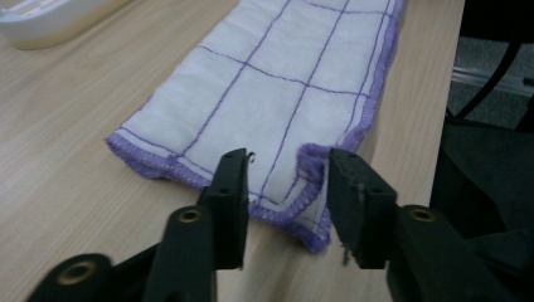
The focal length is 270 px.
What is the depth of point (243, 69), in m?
0.185
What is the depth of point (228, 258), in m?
0.074
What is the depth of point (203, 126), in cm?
15.7
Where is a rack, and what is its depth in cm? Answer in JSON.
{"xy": [49, 19], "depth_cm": 22.1}
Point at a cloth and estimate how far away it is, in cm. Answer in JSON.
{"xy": [284, 81], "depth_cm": 18.0}
